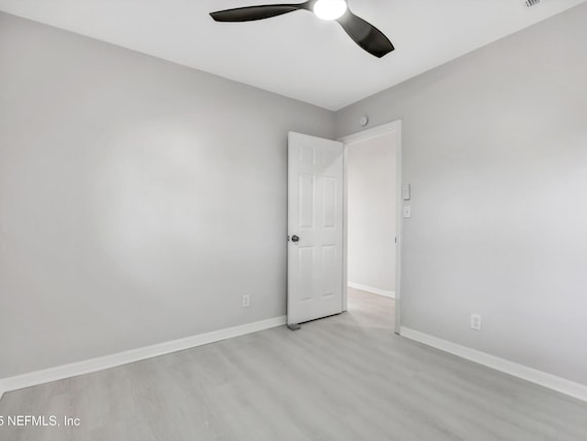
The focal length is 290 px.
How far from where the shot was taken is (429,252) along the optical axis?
2744mm

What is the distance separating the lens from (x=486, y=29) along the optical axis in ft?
7.05

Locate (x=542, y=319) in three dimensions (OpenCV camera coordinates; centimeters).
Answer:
(178, 71, 206)

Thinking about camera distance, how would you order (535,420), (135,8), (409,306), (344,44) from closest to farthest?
(535,420)
(135,8)
(344,44)
(409,306)

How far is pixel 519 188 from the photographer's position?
2.18 meters

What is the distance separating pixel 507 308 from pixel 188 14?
10.4ft

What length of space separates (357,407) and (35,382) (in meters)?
2.23

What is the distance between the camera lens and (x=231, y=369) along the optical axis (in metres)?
2.28

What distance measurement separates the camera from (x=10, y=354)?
200cm

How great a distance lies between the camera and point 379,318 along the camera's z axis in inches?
135

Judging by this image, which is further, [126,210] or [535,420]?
[126,210]

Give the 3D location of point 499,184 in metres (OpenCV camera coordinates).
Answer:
(1.64, -0.29, 2.28)

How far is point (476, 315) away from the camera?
7.89ft

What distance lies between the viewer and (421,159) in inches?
111

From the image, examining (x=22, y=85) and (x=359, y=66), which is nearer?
(x=22, y=85)

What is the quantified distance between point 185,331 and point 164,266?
0.63 m

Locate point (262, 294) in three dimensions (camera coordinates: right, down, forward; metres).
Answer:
(-0.34, 0.81, 3.16)

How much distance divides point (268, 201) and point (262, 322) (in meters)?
1.31

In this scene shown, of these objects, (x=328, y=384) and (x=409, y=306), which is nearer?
(x=328, y=384)

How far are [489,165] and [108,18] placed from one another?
121 inches

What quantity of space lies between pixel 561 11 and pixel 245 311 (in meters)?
3.50

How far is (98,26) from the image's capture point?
214cm

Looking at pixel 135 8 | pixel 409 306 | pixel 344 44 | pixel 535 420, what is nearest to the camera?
pixel 535 420
